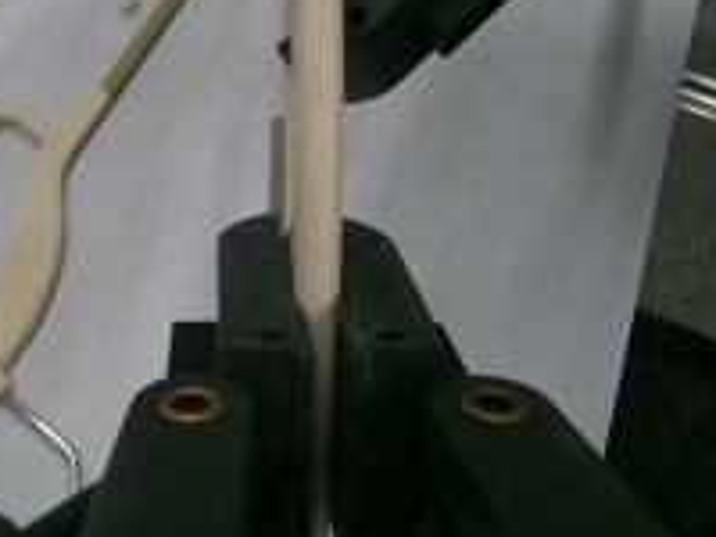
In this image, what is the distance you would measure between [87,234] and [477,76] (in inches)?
6.09

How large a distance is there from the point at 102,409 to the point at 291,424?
0.464 feet

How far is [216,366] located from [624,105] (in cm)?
25.6

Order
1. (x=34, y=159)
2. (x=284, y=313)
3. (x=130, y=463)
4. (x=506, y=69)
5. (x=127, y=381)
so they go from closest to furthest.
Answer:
1. (x=130, y=463)
2. (x=284, y=313)
3. (x=127, y=381)
4. (x=34, y=159)
5. (x=506, y=69)

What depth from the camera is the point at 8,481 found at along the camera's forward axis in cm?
19.0

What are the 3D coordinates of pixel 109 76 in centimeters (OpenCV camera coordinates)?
(-8.7, -6.7, 25.9)

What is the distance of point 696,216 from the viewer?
3.823 feet

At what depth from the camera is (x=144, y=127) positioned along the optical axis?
10.11 inches

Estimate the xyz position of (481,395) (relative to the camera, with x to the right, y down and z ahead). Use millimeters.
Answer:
(11, 12, 77)

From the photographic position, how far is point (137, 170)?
0.247 metres

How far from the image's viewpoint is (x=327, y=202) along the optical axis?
0.091m

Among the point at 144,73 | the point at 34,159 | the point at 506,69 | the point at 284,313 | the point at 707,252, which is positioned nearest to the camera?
the point at 284,313

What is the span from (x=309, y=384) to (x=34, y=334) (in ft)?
0.497

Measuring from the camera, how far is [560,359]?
0.242 m

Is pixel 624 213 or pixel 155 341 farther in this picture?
pixel 624 213

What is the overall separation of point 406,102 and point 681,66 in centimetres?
11.2

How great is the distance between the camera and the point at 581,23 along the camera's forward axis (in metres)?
0.322

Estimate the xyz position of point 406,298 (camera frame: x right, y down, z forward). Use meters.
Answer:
(0.005, 0.003, 0.091)

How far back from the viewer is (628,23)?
1.071ft

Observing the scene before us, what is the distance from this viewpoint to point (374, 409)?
0.261 ft

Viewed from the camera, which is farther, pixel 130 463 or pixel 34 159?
pixel 34 159

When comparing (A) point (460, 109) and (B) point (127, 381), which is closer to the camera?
(B) point (127, 381)

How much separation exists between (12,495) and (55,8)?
7.18 inches
